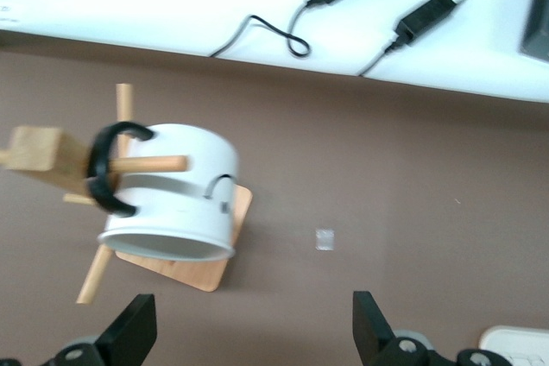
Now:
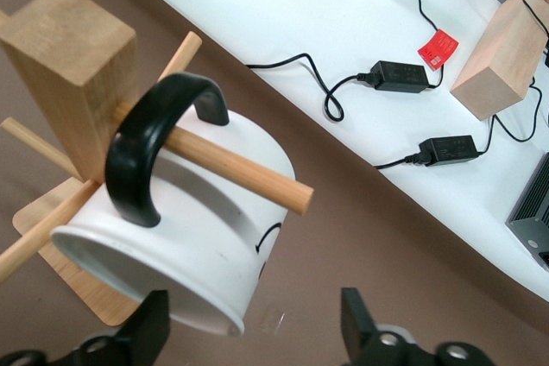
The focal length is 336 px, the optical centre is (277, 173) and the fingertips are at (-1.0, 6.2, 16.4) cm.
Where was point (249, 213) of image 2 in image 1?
[190, 180]
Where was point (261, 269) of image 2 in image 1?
[223, 207]
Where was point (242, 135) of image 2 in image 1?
[167, 138]
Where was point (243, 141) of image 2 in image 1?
[169, 141]
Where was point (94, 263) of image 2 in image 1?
[134, 248]
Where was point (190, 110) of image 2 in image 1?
[132, 140]
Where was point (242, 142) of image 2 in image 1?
[168, 142]
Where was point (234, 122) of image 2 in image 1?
[161, 131]
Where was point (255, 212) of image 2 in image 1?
[196, 177]
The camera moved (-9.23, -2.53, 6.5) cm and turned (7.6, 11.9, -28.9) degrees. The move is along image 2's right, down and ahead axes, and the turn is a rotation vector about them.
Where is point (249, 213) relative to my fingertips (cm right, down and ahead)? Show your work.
Match in image 1: (190, 180)
Lens distortion: small
Without the rotation = (190, 180) rotated by (-7.6, -11.9, 28.9) degrees = (110, 160)
Disparity in x = 110 − 249 = -139 px
Pixels from centre = 110 − 277 = -167 px
Depth = (focal length × move right − pixels from centre × move ahead) ÷ disparity = (336 × (-9.23) − (-167) × 6.5) ÷ (-139) = (-3101.28 − (-1085.5)) ÷ (-139) = -2015.78 ÷ (-139) = 14.5 cm
Right of the camera = (x − centre x) × depth ÷ focal length = (249 − 277) × 14.5 ÷ 336 = -1.2 cm
Down from the camera = (y − centre y) × depth ÷ focal length = (213 − 173) × 14.5 ÷ 336 = 1.7 cm
Offset = (right, down, depth) − fingertips = (-1.2, 1.7, 14.5) − (-1.0, 6.2, 16.4) = (-0.2, -4.5, -1.9) cm
Between the fingers? no
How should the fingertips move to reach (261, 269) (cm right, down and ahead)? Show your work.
Match in image 1: (223, 207)
Lens distortion: small
Without the rotation = (223, 207) rotated by (-7.6, -11.9, 28.9) degrees = (127, 203)
Disparity in x = 127 − 261 = -134 px
Pixels from centre = 127 − 277 = -150 px
Depth = (focal length × move right − pixels from centre × move ahead) ÷ disparity = (336 × (-9.23) − (-150) × 6.5) ÷ (-134) = (-3101.28 − (-975)) ÷ (-134) = -2126.28 ÷ (-134) = 15.9 cm
Right of the camera = (x − centre x) × depth ÷ focal length = (261 − 277) × 15.9 ÷ 336 = -0.8 cm
Down from the camera = (y − centre y) × depth ÷ focal length = (269 − 173) × 15.9 ÷ 336 = 4.5 cm
Offset = (right, down, depth) − fingertips = (-0.8, 4.5, 15.9) − (-1.0, 6.2, 16.4) = (0.2, -1.7, -0.5) cm
Between the fingers? maybe
